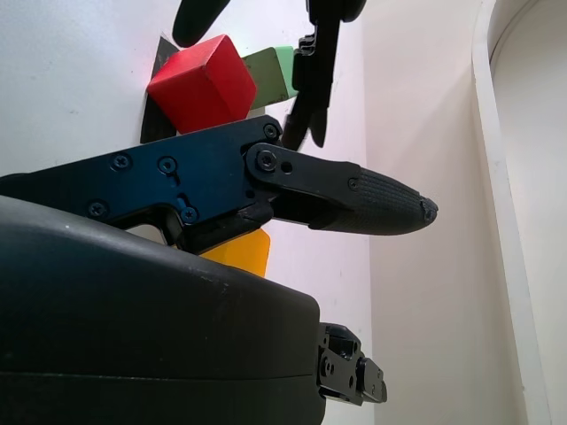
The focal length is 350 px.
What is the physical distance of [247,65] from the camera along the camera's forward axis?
308 millimetres

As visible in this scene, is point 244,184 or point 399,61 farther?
point 399,61

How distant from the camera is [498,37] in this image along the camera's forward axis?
2.283 ft

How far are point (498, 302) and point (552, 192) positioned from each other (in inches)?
9.19

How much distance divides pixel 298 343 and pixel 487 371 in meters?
0.58

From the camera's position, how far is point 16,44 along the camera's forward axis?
16.1 centimetres

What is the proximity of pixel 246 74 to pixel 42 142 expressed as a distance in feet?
0.43

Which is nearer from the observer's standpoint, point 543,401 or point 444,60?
point 543,401

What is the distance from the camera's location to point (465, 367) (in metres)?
0.55

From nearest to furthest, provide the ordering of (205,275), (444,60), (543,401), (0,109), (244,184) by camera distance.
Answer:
(205,275), (244,184), (0,109), (543,401), (444,60)

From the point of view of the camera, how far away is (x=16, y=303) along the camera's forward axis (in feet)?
0.15

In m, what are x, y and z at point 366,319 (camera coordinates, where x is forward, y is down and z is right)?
(0.611, 0.186, 0.133)

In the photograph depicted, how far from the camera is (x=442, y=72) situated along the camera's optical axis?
2.240 feet

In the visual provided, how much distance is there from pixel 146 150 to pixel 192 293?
35 millimetres

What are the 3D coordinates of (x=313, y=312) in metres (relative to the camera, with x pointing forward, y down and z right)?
(0.089, 0.025, 0.006)

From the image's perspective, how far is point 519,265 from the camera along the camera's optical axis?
45.6 cm

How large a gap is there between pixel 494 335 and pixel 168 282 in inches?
24.03

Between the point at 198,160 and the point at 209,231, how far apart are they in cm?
1.7

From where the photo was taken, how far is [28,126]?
162 millimetres

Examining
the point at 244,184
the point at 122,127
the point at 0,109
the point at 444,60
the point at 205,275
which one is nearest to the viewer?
the point at 205,275

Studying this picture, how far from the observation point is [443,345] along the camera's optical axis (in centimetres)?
56.9

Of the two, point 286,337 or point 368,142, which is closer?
point 286,337

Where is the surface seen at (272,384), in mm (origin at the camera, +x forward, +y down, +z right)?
(75, 37, -4)
